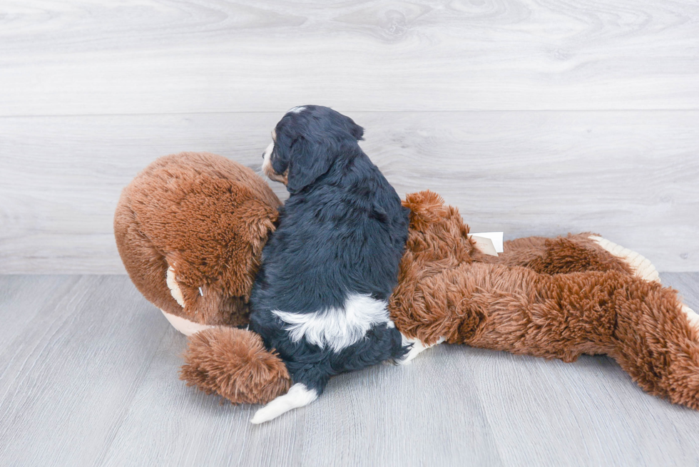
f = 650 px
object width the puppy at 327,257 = 5.2 inches.
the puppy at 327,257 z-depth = 24.4 inches.
